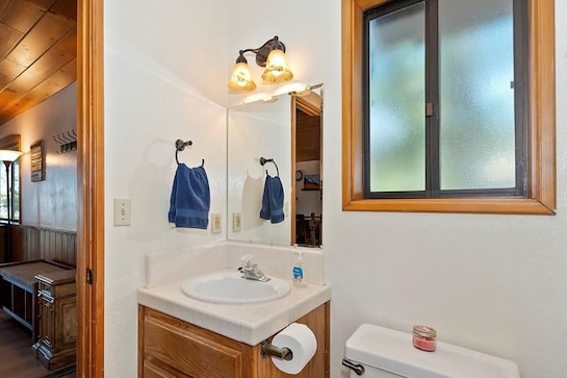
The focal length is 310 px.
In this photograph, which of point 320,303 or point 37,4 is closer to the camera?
point 320,303

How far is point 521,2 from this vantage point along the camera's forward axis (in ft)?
3.74

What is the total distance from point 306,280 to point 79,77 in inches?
50.2

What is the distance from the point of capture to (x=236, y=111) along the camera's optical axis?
5.86 feet

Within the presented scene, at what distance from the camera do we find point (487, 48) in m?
1.20

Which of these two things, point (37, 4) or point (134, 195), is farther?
point (37, 4)

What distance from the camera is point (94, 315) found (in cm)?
117

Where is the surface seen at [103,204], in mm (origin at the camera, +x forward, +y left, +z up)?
(1191, 707, -61)

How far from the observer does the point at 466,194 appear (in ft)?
3.94

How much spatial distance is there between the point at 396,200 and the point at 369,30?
79 centimetres

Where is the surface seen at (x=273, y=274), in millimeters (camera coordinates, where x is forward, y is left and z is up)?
(1550, 55, -426)

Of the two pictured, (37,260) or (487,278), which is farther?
(37,260)

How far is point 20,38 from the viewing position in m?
1.90

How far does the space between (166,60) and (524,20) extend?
144 cm

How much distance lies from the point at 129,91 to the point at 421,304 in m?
1.46

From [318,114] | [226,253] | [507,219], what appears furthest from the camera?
[226,253]

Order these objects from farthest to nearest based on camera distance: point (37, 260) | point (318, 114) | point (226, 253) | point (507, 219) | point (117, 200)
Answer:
point (37, 260)
point (226, 253)
point (318, 114)
point (117, 200)
point (507, 219)

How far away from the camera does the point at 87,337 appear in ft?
3.83

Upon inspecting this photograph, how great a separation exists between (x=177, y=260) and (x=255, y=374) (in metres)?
0.67

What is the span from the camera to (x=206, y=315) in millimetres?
1065

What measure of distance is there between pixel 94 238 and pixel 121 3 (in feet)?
3.22

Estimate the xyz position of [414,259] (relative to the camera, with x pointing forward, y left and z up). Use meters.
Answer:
(1.21, -0.50, -0.27)

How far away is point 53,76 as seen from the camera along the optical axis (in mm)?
2565
